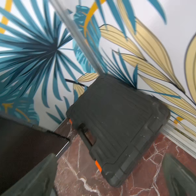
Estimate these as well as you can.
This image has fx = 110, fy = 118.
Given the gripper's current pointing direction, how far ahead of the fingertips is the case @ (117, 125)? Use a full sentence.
Projected onto the approach axis, the distance from the fingertips to the case @ (117, 125) comes to 23.2cm.
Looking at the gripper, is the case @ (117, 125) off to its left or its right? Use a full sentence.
From the hand's current position, the case @ (117, 125) is to the right.
